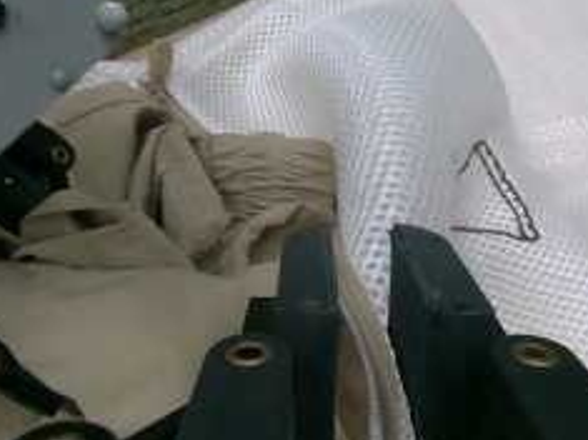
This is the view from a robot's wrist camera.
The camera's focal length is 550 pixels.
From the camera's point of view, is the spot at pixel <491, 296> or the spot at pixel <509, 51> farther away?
The spot at pixel <509, 51> is further away.
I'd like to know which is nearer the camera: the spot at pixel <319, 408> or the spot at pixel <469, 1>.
The nearer one is the spot at pixel <319, 408>.
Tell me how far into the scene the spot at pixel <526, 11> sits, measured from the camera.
0.33 m or so.
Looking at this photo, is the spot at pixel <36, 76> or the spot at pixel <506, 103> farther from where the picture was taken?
That would be the spot at pixel <506, 103>.
